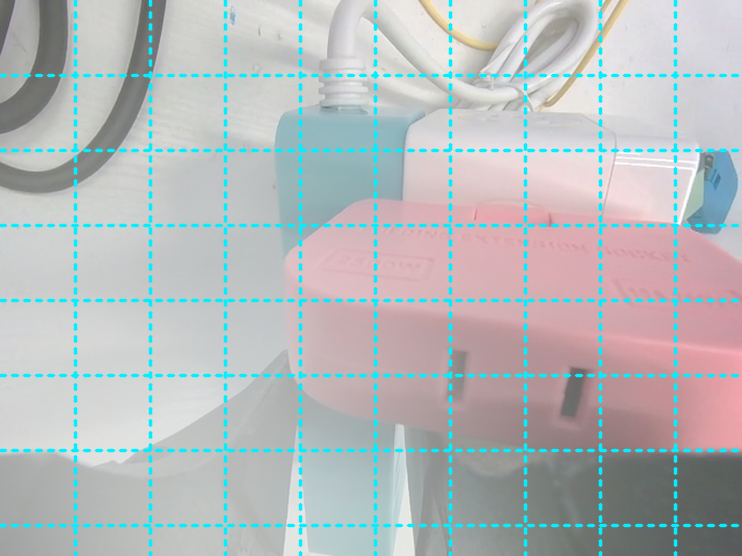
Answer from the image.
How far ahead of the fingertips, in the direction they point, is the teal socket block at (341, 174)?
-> 0.8 cm
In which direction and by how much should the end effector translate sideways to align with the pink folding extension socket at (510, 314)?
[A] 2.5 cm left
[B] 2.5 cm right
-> B
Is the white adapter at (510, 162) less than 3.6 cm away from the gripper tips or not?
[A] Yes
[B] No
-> B
